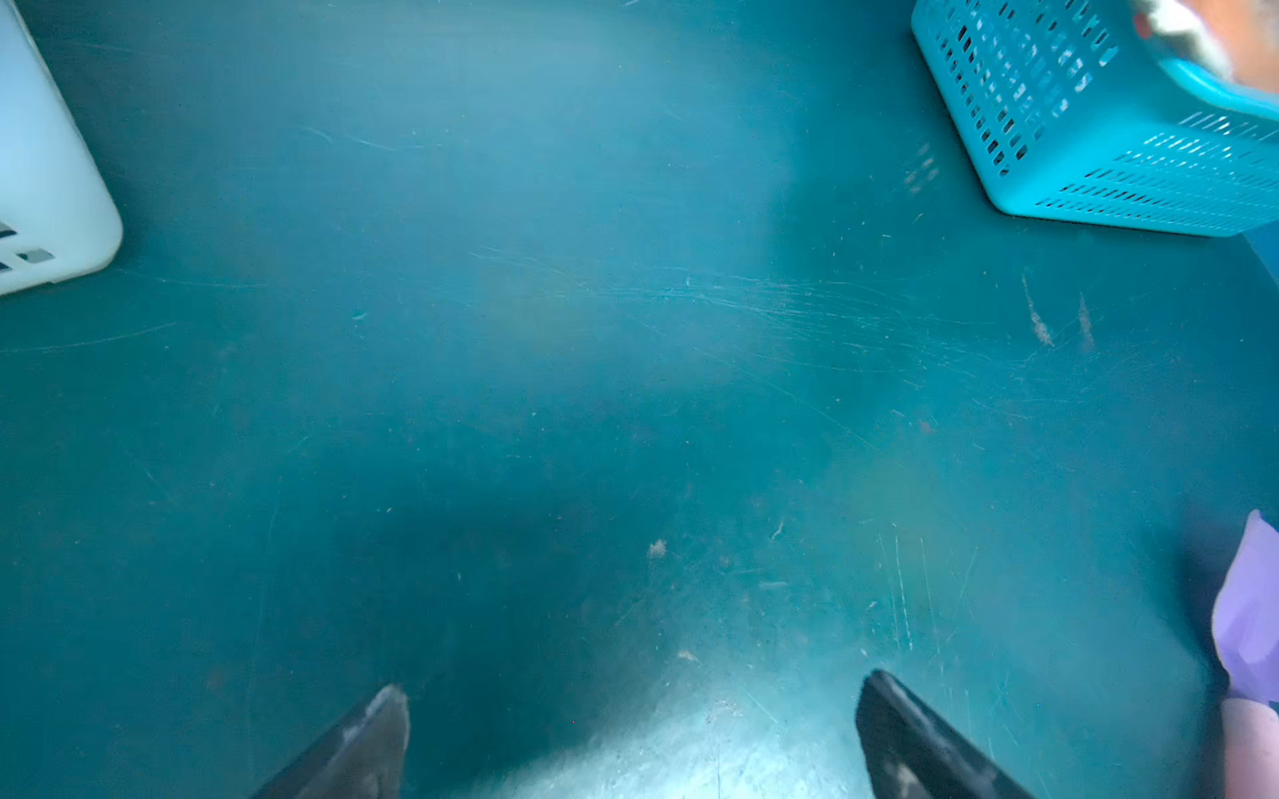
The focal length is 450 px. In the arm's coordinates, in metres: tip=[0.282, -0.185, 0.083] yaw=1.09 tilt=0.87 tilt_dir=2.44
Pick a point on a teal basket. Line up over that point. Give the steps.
Teal basket: pixel (1103, 131)
Going straight down, the gripper lands at: (576, 654)
Offset right in the image ~ 0.270 m
Offset up in the image ~ 0.241 m
Image right, in the arm's axes = (cos(yaw), sin(yaw)) = (cos(1.09), sin(1.09)) = (0.462, 0.887)
Image up, in the arm's axes = (-sin(yaw), cos(yaw)) = (-0.887, 0.462)
Move = offset right * image right + offset up * image up = 0.270 * (0.462, 0.887) + 0.241 * (-0.887, 0.462) = (-0.089, 0.351) m
New position = tip + move = (0.282, -0.185) + (-0.089, 0.351) = (0.193, 0.166) m
Distance to move = sqrt((-0.089)**2 + 0.351**2) = 0.362 m
Lined up to begin with (within 0.02 m)? 0.362 >= 0.02, so no
